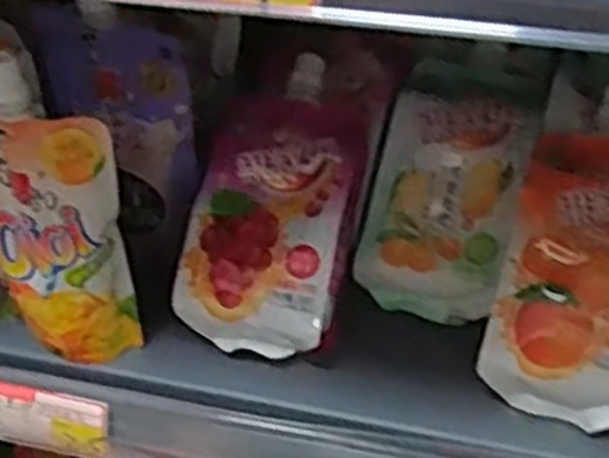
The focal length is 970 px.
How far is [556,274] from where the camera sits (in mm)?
463

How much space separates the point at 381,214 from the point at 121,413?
0.175 meters

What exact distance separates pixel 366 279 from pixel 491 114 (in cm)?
11.1

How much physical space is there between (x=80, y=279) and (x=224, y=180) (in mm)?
91

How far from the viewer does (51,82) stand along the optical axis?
532 millimetres

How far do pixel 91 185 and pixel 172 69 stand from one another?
80 mm

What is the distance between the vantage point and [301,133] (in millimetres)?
523

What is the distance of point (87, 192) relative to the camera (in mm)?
450

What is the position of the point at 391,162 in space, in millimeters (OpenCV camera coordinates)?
(47, -36, 524)

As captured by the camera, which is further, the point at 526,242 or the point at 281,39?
the point at 281,39

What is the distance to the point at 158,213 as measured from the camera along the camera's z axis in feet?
1.784

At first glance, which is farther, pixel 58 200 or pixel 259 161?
pixel 259 161

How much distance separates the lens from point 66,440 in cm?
52.2

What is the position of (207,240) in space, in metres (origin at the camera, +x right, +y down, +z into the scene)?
(-0.050, 0.006, 0.504)

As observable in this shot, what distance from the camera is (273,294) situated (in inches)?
19.05

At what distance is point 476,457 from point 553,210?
0.129 meters

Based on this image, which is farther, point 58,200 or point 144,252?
point 144,252

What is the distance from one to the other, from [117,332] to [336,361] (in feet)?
0.385

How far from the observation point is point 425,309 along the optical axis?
517mm

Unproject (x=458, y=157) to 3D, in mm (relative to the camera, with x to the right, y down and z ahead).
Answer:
(82, -38, 515)

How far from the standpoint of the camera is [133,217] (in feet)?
1.765
